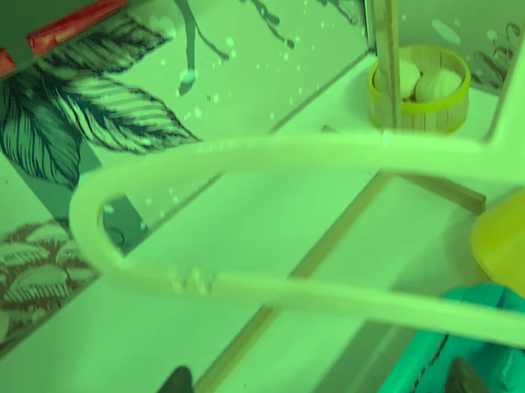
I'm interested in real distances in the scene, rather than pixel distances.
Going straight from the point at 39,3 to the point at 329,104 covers 51.5 cm.
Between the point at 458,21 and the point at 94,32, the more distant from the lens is the point at 458,21.
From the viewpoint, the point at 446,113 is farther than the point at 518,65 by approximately 46.7 cm.
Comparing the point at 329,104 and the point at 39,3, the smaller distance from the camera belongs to the point at 39,3.
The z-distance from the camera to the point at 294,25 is 74.1 cm.
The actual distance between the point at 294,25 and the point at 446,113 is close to 31.5 cm.
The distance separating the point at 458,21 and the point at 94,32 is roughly 59.7 cm.
